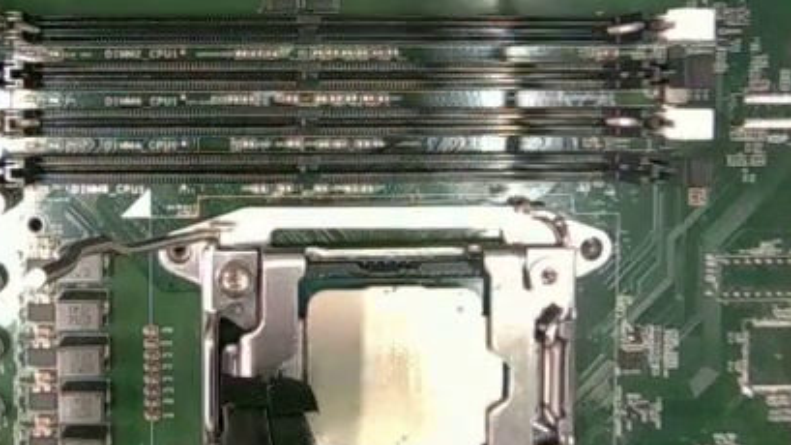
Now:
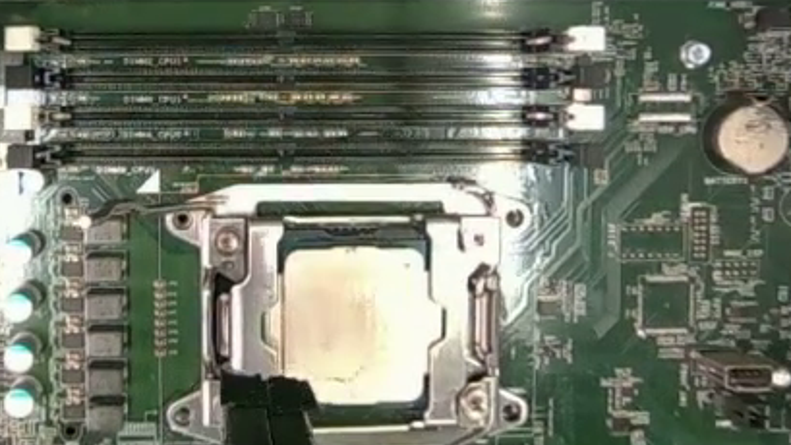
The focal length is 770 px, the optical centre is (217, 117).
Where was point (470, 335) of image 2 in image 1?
[538, 395]
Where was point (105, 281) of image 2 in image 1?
[82, 329]
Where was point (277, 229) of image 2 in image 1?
[297, 263]
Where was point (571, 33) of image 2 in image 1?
[669, 18]
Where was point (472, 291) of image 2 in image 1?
[541, 340]
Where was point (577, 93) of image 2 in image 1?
[669, 94]
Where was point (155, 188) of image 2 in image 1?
[145, 212]
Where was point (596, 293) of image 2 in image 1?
[691, 341]
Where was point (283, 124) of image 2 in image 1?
[304, 132]
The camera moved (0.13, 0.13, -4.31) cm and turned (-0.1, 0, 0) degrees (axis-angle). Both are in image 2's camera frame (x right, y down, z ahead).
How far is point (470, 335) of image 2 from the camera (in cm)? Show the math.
Same point in image 1: (538, 395)
Lens distortion: small
Corrected for the turn = (538, 395) rotated by (0.1, 0, 0) degrees = (538, 393)
Parallax in x = 538 - 470 = 68 px
Pixels from centre = 538 - 217 = 321 px
Depth = (focal length · move right - pixels from centre · move ahead) / parallax = (770 · 0.13 - 321 · (-4.31)) / 68 = (100.1 - (-1383.51)) / 68 = 1483.61 / 68 = 21.8 cm
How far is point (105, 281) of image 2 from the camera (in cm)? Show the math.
Same point in image 1: (82, 329)
Lens distortion: small
Corrected for the turn = (82, 329) rotated by (0.1, 0, 0) degrees = (82, 328)
Parallax in y = 328 - 281 = 47 px
Pixels from centre = 328 - 117 = 211 px
Depth = (focal length · move down - pixels from centre · move ahead) / parallax = (770 · 0.13 - 211 · (-4.31)) / 47 = (100.1 - (-909.41)) / 47 = 1009.51 / 47 = 21.5 cm
